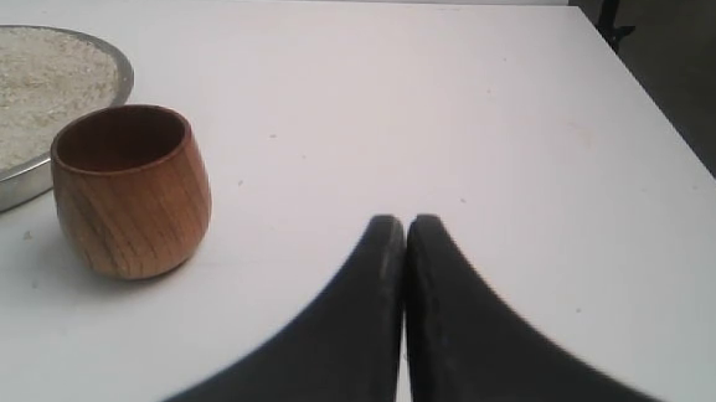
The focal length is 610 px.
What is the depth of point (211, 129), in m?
0.467
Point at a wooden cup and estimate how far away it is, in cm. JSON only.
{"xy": [133, 204], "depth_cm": 30.1}
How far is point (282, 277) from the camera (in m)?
0.347
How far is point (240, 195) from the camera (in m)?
0.404
